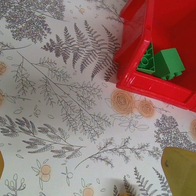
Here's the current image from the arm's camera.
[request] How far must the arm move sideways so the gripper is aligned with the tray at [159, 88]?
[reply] Around 10 cm to the right.
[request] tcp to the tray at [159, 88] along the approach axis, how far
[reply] Roughly 13 cm ahead of the tips.
